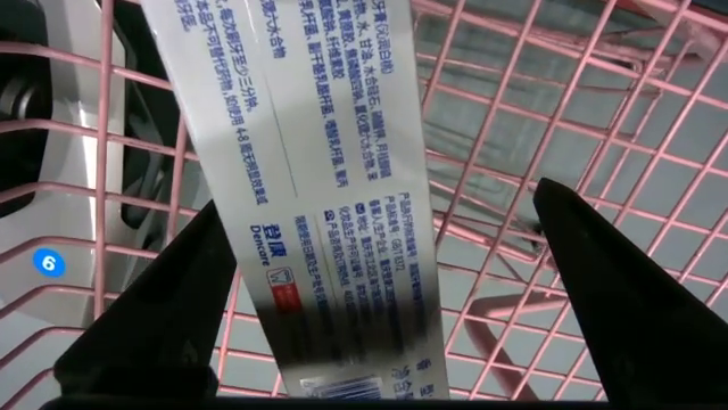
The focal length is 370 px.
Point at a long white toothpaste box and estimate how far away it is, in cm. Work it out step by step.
Location: (319, 228)
Endpoints: (216, 207), (428, 185)
Span in pixels = √((428 - 216)² + (207 - 185)²) = 213 px
Real span ≈ 4.2 cm
Depth = focal length · real span / span in pixels = 370 · 4.2 / 213 = 7.3 cm
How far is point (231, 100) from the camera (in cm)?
6.4
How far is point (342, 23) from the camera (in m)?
0.061
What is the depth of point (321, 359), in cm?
9.2
